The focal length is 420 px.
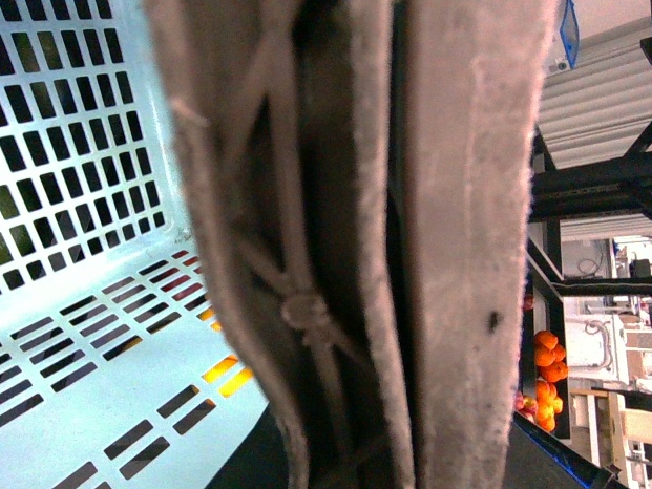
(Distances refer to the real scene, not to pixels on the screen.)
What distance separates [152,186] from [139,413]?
17.6cm

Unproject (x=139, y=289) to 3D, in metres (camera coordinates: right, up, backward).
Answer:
(-0.138, -0.033, -0.309)

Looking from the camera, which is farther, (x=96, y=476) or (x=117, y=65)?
(x=117, y=65)

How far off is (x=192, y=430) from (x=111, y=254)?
16.3cm

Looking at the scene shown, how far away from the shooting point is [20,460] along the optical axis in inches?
8.11

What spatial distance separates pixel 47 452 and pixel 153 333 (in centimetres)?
8.5

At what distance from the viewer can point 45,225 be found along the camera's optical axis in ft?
0.902

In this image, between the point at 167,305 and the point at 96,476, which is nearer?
the point at 96,476

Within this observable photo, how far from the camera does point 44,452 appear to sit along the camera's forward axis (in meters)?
0.209

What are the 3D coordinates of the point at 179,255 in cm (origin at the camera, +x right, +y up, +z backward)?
(-12.0, -0.9, -34.4)

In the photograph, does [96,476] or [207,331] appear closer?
[96,476]

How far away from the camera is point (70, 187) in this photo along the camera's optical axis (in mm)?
280

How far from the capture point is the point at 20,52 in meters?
0.239

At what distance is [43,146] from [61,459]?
18.3cm

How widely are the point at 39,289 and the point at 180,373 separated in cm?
12.3

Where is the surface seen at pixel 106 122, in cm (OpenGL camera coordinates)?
(-15.1, 8.4, -28.8)

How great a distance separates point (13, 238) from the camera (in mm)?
266

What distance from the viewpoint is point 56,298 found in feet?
0.960

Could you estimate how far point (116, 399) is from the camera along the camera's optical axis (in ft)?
0.766

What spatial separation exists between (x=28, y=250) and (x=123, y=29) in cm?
15.8

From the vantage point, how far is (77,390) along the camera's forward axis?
0.239 m
